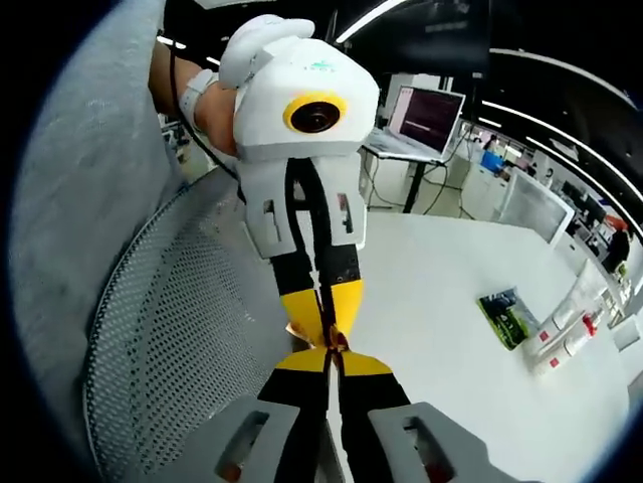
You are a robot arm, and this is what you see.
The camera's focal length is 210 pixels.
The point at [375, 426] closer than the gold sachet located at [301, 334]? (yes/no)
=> Yes.
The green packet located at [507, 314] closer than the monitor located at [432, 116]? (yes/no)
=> Yes.
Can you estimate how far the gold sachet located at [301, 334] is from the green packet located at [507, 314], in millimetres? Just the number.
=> 374
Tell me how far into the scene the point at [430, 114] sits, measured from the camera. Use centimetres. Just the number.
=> 56
